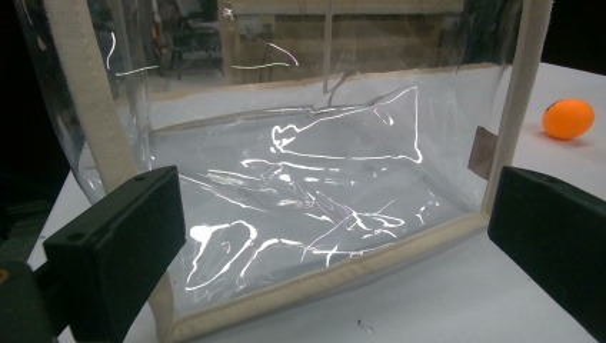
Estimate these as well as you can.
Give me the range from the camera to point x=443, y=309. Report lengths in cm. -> Roughly 15.1 centimetres from the viewpoint.
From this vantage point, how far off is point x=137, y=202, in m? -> 0.069 metres from the camera.
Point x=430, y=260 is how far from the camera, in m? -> About 0.177 metres.
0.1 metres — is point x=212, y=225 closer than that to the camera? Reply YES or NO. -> NO
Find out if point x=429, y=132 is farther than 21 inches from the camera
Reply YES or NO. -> NO
